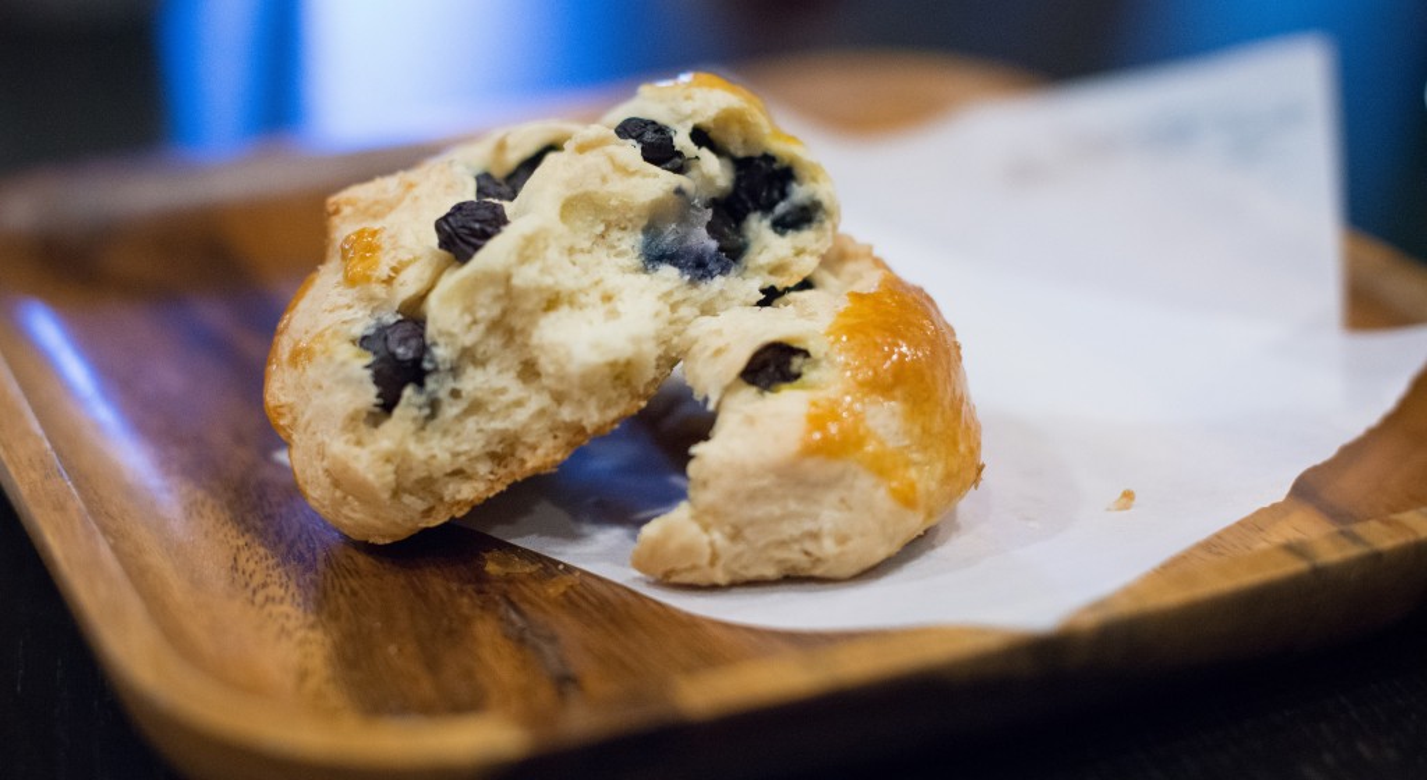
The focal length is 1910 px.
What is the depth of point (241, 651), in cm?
22.1
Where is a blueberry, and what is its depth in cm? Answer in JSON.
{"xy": [396, 358], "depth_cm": 23.6}
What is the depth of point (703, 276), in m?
0.25
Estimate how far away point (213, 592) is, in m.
0.23
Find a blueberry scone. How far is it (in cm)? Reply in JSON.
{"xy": [530, 297], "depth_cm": 23.7}
